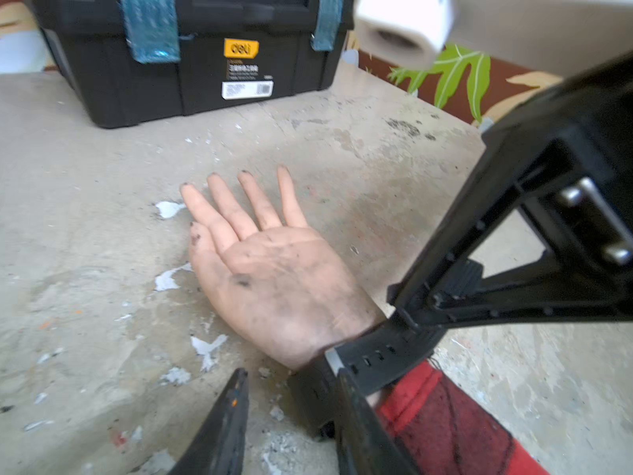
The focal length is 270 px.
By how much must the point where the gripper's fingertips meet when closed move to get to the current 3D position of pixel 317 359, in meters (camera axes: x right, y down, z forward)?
(0.008, 0.003, 0.028)

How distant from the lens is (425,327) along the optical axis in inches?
4.63

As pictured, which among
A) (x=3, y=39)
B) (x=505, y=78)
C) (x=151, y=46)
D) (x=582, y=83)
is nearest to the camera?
(x=582, y=83)

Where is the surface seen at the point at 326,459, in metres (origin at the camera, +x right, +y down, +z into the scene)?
(0.005, 0.111, 0.145)

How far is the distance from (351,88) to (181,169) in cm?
40.4

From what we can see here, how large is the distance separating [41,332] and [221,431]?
162 mm

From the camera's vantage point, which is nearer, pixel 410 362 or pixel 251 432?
pixel 410 362

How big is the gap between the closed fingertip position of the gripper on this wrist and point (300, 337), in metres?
0.035

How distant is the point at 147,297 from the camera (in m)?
0.174

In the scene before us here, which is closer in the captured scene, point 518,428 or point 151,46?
point 518,428

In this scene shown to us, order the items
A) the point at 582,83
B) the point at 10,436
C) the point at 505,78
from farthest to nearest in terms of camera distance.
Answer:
the point at 505,78 > the point at 10,436 > the point at 582,83

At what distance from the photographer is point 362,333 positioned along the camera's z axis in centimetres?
13.7

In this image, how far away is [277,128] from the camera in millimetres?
366

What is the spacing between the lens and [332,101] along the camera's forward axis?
473 mm

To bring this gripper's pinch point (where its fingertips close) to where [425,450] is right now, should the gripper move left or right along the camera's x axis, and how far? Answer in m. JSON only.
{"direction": "right", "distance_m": 0.051}

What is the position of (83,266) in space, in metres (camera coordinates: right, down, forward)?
(-0.167, 0.020, 0.176)

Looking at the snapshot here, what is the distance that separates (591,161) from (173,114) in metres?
0.375

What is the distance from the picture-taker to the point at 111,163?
0.817 ft

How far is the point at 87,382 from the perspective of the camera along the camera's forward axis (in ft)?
0.448

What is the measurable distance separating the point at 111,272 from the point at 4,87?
0.325 meters

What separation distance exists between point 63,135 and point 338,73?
51.1 cm

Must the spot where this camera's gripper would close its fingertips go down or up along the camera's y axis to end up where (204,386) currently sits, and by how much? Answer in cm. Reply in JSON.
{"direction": "down", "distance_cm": 3.2}

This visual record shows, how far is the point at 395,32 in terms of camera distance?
3.52 inches

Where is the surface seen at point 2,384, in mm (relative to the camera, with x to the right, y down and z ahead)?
(-165, 72, 127)

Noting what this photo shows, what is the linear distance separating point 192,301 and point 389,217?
20.8cm

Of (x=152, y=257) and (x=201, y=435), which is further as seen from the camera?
(x=152, y=257)

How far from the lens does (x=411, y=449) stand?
111 millimetres
